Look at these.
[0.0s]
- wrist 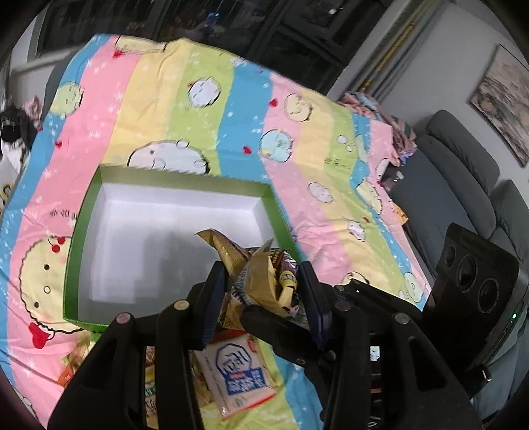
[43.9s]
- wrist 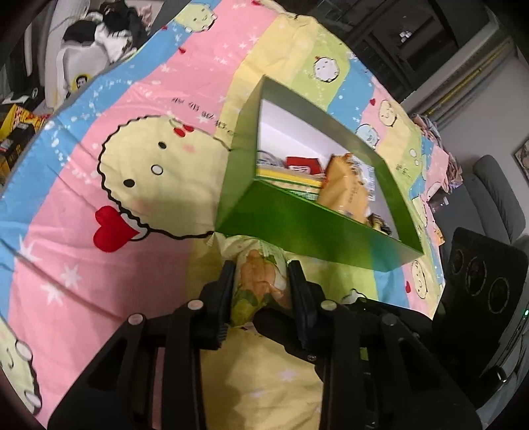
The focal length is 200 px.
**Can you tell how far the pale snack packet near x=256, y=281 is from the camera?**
approx. 9.8 centimeters

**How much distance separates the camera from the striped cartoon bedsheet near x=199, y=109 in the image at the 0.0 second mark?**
approx. 39.6 centimeters

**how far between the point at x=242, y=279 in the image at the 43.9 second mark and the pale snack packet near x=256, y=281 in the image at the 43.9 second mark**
approx. 0.7 centimeters

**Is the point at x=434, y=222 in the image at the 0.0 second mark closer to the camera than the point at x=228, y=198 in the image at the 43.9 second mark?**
no

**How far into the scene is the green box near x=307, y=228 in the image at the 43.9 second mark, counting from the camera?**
approx. 14.8 centimeters

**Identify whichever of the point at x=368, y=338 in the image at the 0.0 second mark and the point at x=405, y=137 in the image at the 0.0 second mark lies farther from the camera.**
the point at x=405, y=137 in the image at the 0.0 second mark

